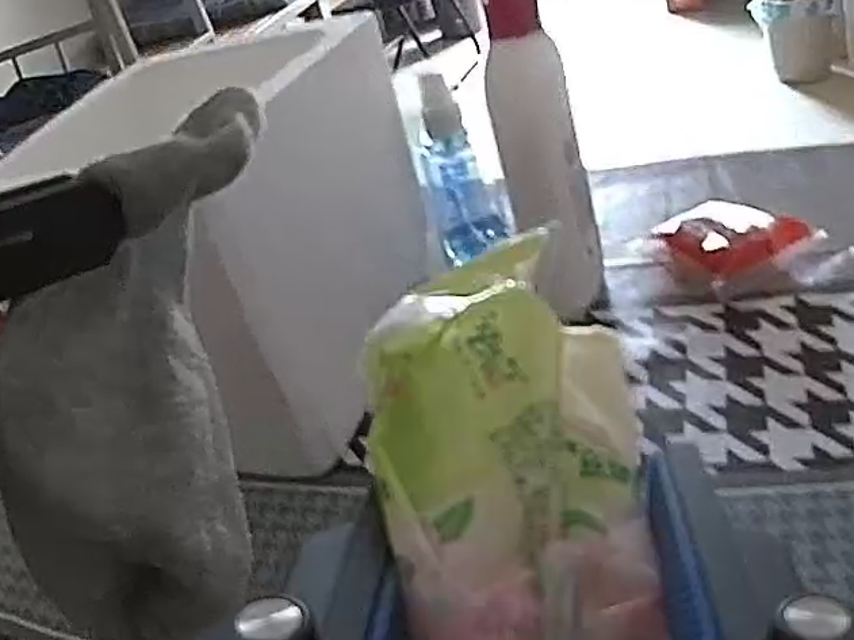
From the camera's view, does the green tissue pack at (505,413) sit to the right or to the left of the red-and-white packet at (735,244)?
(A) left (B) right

(A)

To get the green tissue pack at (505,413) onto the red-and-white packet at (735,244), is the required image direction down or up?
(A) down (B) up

(B)

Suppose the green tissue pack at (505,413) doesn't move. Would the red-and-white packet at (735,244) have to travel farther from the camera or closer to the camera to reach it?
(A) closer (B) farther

(A)

